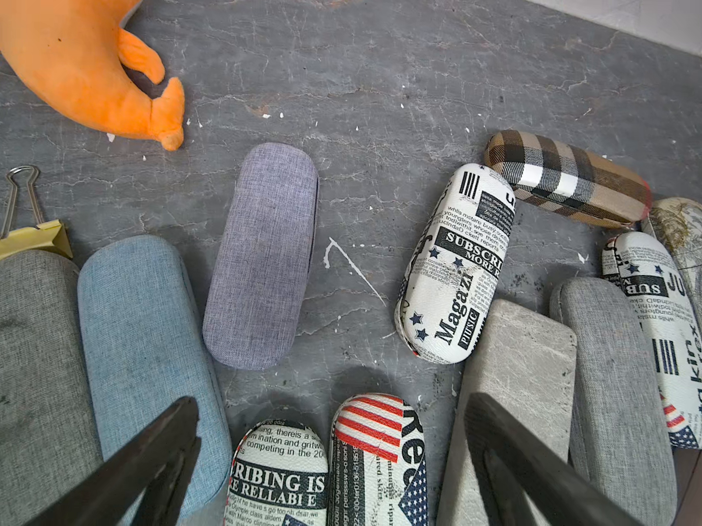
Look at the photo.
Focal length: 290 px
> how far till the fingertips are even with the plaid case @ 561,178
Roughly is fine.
Roughly 8 in ahead of the tips.
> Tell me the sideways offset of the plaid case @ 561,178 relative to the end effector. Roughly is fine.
About 8 in to the right, I think.
